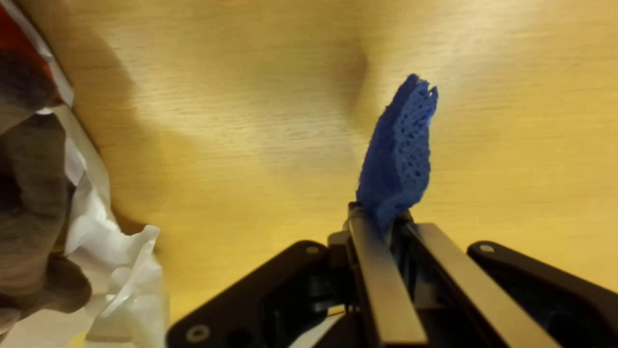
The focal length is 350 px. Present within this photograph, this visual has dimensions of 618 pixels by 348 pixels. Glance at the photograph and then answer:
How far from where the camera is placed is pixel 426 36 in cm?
19.3

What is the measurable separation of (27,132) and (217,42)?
119mm

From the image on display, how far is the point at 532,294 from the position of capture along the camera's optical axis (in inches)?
4.29

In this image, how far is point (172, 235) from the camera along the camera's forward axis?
13.42 inches

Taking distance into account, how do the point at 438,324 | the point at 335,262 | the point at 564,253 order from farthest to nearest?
the point at 564,253 → the point at 335,262 → the point at 438,324

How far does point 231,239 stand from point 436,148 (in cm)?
20.8

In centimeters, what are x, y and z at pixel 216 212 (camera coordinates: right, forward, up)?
(-8.4, 31.4, -3.3)

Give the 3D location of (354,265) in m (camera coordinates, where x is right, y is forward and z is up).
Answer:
(0.013, 0.104, -0.026)

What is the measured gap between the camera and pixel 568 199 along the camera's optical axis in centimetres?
29.6

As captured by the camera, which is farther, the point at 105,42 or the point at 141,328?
the point at 141,328

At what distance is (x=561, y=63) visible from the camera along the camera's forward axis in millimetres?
204

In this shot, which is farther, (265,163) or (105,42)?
(265,163)

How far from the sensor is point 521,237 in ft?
1.113

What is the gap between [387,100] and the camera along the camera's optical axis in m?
0.224

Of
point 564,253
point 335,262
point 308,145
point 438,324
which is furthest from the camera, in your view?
point 564,253

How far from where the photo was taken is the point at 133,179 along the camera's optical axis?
28.2 centimetres

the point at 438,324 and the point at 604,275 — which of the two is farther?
the point at 604,275

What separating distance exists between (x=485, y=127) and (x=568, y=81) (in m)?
0.051

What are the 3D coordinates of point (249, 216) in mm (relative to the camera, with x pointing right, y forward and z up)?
(-56, 318, -37)

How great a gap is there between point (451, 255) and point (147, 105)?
7.96 inches

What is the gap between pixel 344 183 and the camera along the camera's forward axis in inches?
11.15

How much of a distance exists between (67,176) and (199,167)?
0.092 meters

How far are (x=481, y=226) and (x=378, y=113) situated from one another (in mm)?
173
